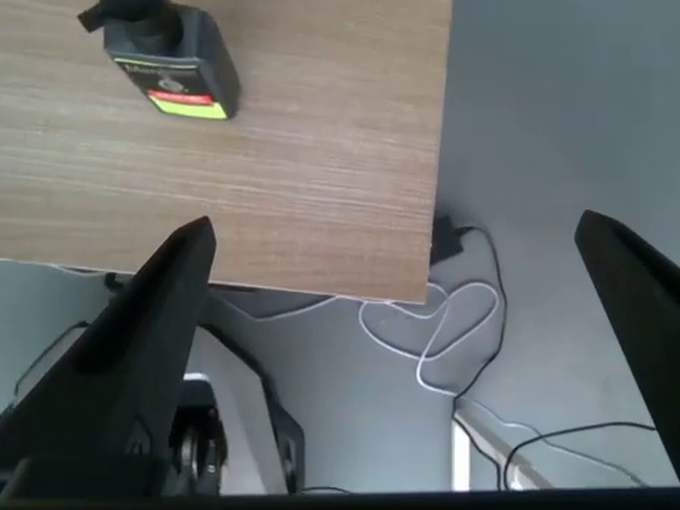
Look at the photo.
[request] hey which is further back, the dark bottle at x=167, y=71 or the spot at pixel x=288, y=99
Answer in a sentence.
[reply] Checking the dark bottle at x=167, y=71 against the spot at pixel x=288, y=99, the farther from the camera turns out to be the spot at pixel x=288, y=99.
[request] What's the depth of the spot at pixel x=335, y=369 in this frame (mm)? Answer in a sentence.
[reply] The picture puts the spot at pixel x=335, y=369 at a depth of 1134 mm.
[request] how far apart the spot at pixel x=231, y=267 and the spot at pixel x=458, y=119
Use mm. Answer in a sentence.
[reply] The direct distance between the spot at pixel x=231, y=267 and the spot at pixel x=458, y=119 works out to 979 mm.
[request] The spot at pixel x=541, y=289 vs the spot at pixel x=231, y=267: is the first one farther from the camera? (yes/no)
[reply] yes
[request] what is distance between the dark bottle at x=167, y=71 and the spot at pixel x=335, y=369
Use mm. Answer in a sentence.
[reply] Between the dark bottle at x=167, y=71 and the spot at pixel x=335, y=369, the distance is 934 mm.
